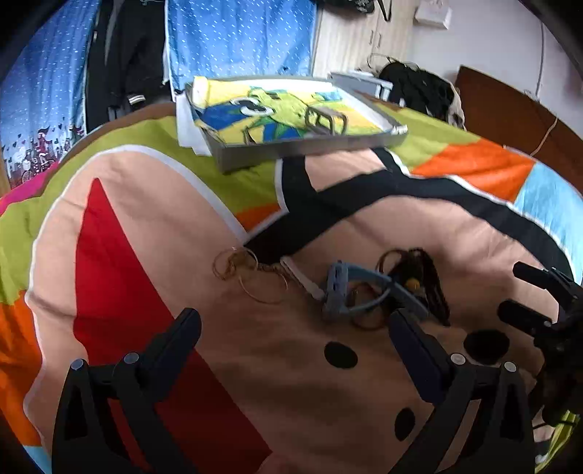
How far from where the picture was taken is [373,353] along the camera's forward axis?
0.164 m

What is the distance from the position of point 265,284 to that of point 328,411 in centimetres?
12.3

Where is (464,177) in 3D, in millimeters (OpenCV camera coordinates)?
(319, -126, 311)

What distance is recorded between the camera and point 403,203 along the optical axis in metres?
0.276

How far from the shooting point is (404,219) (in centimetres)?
26.3

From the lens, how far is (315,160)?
0.281 m

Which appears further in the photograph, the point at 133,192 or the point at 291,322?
the point at 133,192

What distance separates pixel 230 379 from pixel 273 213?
0.165 meters

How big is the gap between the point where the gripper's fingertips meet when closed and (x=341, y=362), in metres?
0.061

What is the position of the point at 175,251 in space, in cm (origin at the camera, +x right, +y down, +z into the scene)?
(-11.4, 0.6, 19.5)

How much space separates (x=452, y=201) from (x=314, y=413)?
353mm

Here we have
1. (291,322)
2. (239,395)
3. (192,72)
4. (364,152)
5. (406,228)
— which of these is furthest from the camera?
(192,72)

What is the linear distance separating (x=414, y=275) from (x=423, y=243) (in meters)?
0.054

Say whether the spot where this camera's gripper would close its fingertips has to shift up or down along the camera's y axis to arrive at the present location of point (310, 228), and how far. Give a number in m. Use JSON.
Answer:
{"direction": "up", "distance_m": 0.053}

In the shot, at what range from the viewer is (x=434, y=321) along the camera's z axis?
18.4cm

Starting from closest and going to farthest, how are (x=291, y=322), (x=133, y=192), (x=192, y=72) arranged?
(x=291, y=322) < (x=133, y=192) < (x=192, y=72)

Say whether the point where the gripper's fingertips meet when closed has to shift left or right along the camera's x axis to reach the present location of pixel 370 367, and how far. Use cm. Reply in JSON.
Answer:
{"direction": "right", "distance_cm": 5.9}

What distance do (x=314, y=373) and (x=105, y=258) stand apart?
21.0 centimetres

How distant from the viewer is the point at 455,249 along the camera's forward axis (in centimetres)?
25.0

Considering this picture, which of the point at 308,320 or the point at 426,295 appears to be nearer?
the point at 308,320

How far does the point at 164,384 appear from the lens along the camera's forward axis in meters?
0.063

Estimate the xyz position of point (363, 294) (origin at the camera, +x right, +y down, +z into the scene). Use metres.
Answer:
(0.073, 0.050, 0.220)

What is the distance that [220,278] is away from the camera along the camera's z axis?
0.198 meters

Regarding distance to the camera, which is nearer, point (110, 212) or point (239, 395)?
point (239, 395)

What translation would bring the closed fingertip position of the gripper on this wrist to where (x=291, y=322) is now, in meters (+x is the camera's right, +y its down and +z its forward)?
(-0.001, 0.027, 0.041)

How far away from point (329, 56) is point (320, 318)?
1243mm

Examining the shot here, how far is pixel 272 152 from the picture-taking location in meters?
0.233
